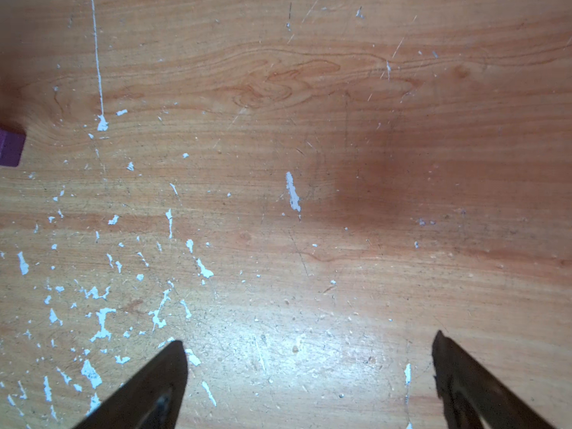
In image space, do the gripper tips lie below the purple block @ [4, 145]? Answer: yes
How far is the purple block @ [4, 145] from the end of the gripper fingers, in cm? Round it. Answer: 32
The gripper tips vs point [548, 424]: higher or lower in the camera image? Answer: higher
